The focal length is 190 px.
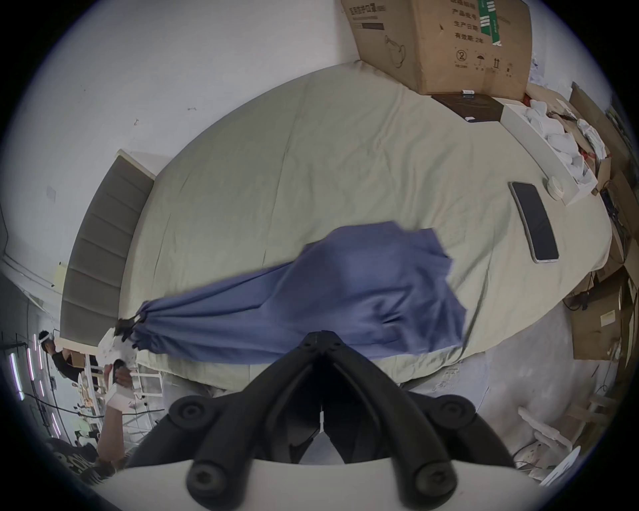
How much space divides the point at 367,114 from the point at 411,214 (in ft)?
1.031

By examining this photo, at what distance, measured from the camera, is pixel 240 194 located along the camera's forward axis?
0.410 m

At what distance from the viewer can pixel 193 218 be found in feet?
1.504

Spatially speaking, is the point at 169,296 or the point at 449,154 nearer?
the point at 449,154

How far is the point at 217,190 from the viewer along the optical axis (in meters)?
0.460

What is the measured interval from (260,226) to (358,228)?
18.7 centimetres

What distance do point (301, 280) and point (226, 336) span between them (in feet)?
0.571

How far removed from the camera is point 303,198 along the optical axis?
1.111ft

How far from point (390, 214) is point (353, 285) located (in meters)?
0.124

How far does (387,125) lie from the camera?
34.4 cm

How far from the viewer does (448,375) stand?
0.569 feet

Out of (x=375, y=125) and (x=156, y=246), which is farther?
(x=156, y=246)

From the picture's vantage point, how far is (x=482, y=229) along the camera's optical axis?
0.213m

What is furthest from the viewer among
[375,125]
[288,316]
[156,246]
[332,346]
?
[156,246]

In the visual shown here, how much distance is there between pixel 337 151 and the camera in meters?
0.356

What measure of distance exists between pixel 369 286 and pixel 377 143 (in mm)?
289

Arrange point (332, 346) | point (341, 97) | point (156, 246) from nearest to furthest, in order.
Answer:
point (332, 346) → point (341, 97) → point (156, 246)

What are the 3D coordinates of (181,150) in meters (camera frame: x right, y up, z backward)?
(-0.879, 0.672, -0.869)

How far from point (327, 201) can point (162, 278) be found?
0.513 m

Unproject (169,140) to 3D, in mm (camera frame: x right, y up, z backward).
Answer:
(-942, 729, -791)

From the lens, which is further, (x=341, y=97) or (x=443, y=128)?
(x=341, y=97)

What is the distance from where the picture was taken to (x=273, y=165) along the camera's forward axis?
0.409 m

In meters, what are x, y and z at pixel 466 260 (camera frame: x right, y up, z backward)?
(0.203, -0.007, -0.211)
